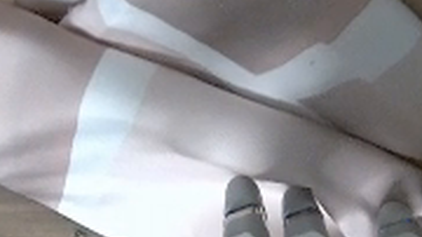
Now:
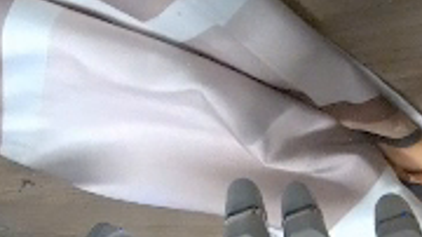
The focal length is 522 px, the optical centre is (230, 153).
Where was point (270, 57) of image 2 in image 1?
[420, 123]
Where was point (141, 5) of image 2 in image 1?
[263, 53]
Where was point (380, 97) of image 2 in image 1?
out of view
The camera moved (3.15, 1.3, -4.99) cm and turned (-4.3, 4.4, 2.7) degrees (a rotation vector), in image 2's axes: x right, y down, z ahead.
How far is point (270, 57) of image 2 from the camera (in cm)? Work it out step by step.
Same point in image 1: (420, 123)
Lens distortion: small, but non-square pixels can throw off triangulation
Depth by eye ≈ 21.6 cm
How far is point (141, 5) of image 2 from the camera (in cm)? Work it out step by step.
Same point in image 1: (263, 53)
Lens distortion: small, but non-square pixels can throw off triangulation
Depth by eye ≈ 20.8 cm
